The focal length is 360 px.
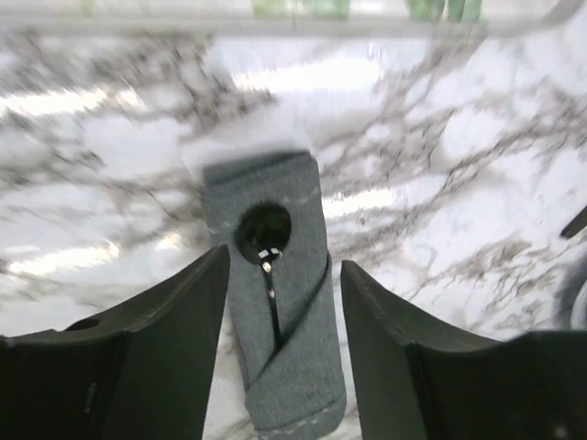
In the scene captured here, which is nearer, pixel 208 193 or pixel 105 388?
pixel 105 388

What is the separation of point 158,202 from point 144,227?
0.81 inches

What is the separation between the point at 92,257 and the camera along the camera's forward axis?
242 mm

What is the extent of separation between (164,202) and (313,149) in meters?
0.113

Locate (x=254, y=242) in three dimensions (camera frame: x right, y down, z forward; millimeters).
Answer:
(-28, 12, 245)

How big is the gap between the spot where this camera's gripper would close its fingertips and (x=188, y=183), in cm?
12.8

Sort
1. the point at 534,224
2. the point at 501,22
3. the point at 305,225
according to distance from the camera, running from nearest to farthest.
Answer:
the point at 305,225
the point at 501,22
the point at 534,224

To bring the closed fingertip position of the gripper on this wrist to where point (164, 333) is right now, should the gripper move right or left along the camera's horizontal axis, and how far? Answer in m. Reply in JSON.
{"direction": "left", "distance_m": 0.027}

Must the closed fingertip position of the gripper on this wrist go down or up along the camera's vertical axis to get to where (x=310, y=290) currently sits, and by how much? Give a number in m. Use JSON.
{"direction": "down", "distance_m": 0.032}

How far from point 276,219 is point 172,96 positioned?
103 mm

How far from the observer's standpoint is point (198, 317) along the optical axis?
0.124 metres

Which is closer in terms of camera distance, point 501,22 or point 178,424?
point 178,424

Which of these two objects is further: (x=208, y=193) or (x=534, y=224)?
(x=534, y=224)

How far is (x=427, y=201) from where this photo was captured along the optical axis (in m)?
0.315

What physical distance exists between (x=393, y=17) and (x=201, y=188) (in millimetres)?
180

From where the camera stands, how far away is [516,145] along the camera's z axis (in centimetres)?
32.7

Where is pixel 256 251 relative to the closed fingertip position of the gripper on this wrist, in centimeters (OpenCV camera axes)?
(-2.1, 0.0, 9.9)

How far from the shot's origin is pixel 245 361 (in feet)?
0.948

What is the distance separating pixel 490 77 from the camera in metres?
0.296

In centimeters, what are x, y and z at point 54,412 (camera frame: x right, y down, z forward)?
(-3.7, 2.9, 5.5)

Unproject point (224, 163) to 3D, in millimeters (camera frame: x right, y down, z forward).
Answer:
(-50, -42, 251)

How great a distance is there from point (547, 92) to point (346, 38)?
7.97 inches

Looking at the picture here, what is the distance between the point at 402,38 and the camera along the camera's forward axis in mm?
261

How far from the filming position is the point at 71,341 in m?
0.065

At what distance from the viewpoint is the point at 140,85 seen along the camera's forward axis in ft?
0.722

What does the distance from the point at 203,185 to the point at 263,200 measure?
1.87 inches

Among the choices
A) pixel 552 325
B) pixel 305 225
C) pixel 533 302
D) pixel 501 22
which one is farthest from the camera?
pixel 552 325
